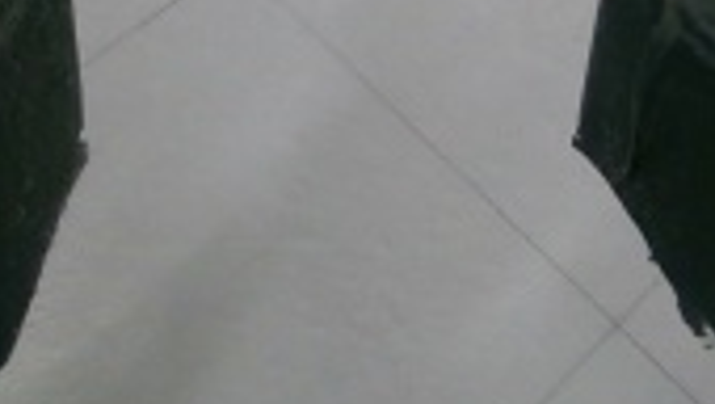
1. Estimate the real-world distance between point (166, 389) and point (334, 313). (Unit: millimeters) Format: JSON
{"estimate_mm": 28}
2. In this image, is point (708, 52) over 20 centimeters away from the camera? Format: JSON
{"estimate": false}
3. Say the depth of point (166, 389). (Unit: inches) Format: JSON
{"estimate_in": 6}
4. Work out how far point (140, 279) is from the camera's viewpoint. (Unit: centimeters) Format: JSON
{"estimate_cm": 15}
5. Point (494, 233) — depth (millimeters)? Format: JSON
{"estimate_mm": 155}
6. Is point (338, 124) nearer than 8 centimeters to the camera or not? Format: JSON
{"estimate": false}
